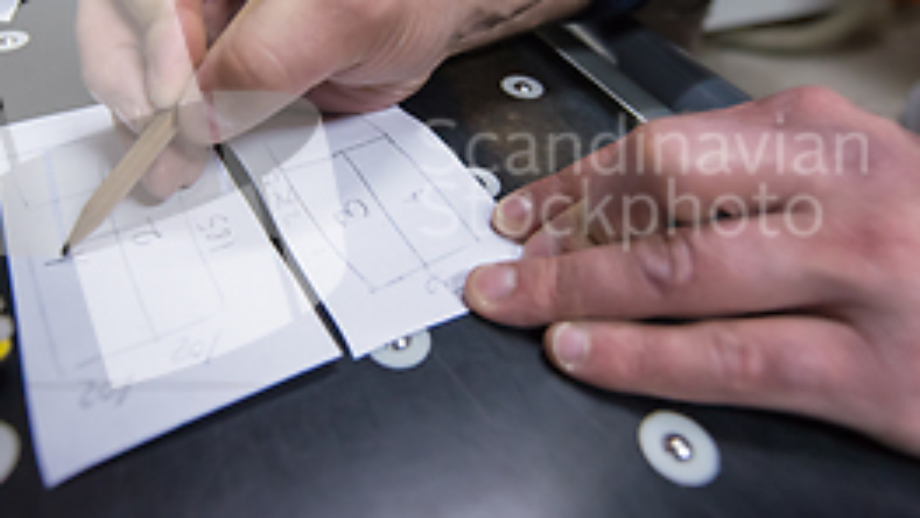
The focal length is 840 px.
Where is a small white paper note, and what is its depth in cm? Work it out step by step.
Location: (138, 299)
Edge pixels: (1, 131), (222, 407)
Apparent size = √((222 - 1)² + (407 - 131)²) = 354 px
True size ≈ 8.9 cm
Depth = focal length · true size / apparent size = 840 · 8.9 / 354 = 21.1 cm
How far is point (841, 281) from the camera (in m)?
0.19
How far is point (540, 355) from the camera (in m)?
0.21
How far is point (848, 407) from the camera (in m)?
0.19
